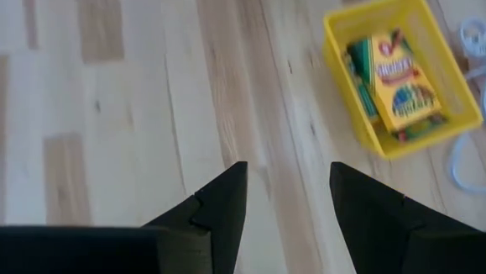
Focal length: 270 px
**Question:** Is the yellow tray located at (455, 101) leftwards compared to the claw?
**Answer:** no

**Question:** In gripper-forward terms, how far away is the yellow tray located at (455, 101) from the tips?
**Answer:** 174 millimetres ahead.

